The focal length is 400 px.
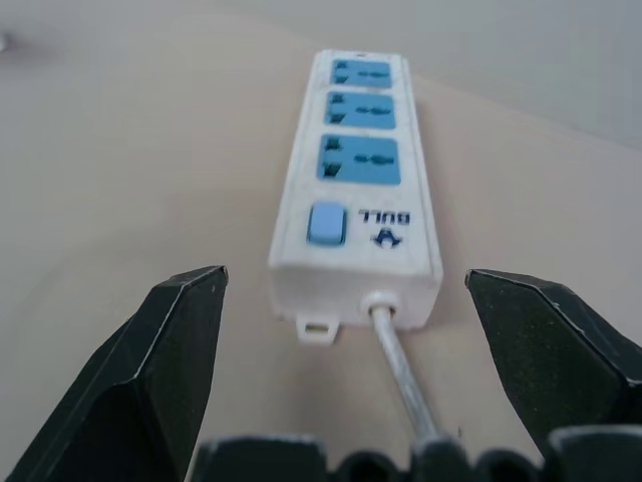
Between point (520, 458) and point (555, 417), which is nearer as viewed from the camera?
point (520, 458)

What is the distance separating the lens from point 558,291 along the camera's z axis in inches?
2.96

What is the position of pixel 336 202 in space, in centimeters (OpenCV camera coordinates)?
(0.8, -1.4, 14.7)

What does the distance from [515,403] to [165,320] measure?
0.072 m

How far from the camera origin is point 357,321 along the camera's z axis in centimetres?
15.1

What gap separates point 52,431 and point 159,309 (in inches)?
0.90

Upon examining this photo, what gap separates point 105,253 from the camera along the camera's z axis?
17.7 centimetres

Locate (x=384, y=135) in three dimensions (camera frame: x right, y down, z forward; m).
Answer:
(0.032, -0.050, 0.185)

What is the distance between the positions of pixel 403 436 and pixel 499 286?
0.069 m

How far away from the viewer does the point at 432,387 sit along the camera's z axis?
14.2 cm

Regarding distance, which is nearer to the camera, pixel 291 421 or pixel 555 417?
pixel 555 417

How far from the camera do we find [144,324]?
0.067m

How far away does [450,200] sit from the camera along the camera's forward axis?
0.709 feet

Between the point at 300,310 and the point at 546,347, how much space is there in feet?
0.295

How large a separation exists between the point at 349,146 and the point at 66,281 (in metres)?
0.134

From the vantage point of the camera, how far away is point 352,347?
0.153 m

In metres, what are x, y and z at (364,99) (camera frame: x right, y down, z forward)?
(0.025, -0.073, 0.205)

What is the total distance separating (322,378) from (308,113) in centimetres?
12.3

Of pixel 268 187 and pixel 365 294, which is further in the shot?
pixel 268 187

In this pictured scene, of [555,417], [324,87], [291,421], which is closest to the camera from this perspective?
[555,417]

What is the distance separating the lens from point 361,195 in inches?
6.07

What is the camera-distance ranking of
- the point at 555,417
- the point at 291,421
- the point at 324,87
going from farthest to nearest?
the point at 324,87 > the point at 291,421 > the point at 555,417

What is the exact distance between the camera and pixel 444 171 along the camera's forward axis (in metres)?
0.234
